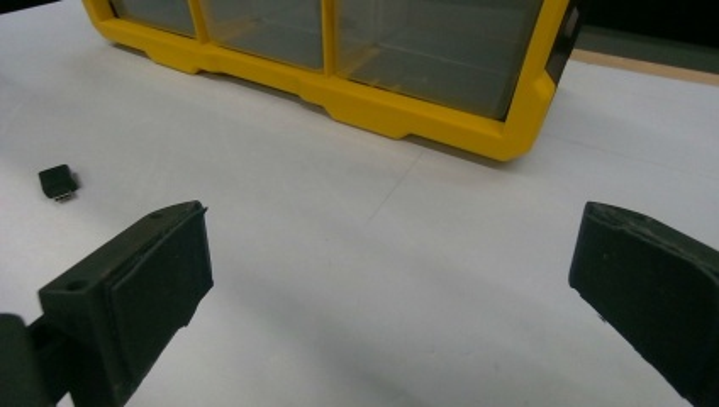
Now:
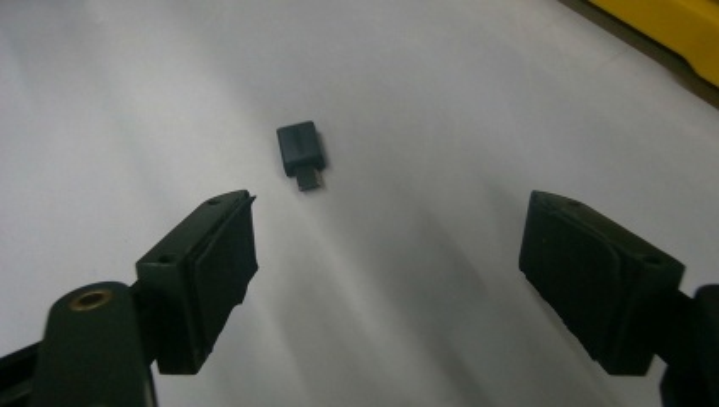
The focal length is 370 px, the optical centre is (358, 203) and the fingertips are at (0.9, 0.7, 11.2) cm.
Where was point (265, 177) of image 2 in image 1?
[29, 202]
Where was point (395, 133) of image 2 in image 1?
[132, 162]
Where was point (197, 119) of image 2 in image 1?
out of view
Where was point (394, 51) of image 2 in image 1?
[134, 125]
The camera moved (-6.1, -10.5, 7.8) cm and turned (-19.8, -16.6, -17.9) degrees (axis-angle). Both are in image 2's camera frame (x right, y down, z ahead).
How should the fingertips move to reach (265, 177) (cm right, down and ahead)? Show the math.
In image 1: (29, 202)
Lens distortion: small
With the camera's turn undone = (29, 202) rotated by (19.8, 16.6, 17.9) degrees = (196, 3)
Parallax in y = 3 - 177 = -174 px
Pixels from centre = 3 - 203 = -200 px
Depth = (focal length * move down - pixels from centre * move ahead) / parallax = (370 * (-10.5) - (-200) * 7.8) / (-174) = (-3885 - (-1560)) / (-174) = -2325 / (-174) = 13.4 cm
Right of the camera = (x - centre x) * depth / focal length = (265 - 358) * 13.4 / 370 = -3.4 cm
Down from the camera = (y - centre y) * depth / focal length = (177 - 203) * 13.4 / 370 = -0.9 cm
Offset = (right, down, depth) - fingertips = (-3.4, -0.9, 13.4) - (0.9, 0.7, 11.2) = (-4.3, -1.6, 2.2) cm
Between the fingers? no
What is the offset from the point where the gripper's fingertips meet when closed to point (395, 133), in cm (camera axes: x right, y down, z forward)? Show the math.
In image 1: (132, 162)
Lens distortion: small
With the camera's turn undone = (132, 162) rotated by (19.8, 16.6, 17.9) degrees = (283, -18)
Parallax in y = -18 - 133 = -151 px
Pixels from centre = -18 - 203 = -221 px
Depth = (focal length * move down - pixels from centre * move ahead) / parallax = (370 * (-10.5) - (-221) * 7.8) / (-151) = (-3885 - (-1723.8)) / (-151) = -2161.2 / (-151) = 14.3 cm
Right of the camera = (x - centre x) * depth / focal length = (395 - 358) * 14.3 / 370 = 1.4 cm
Down from the camera = (y - centre y) * depth / focal length = (133 - 203) * 14.3 / 370 = -2.7 cm
Offset = (right, down, depth) - fingertips = (1.4, -2.7, 14.3) - (0.9, 0.7, 11.2) = (0.5, -3.4, 3.1) cm
Between the fingers? no
